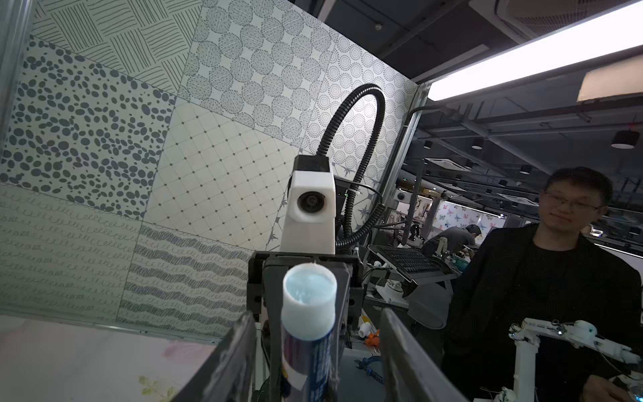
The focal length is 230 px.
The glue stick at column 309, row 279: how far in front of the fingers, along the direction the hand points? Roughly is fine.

13 millimetres

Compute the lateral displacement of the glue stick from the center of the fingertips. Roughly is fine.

Left: 4 millimetres

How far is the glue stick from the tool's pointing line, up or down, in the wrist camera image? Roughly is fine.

Up: 10 millimetres

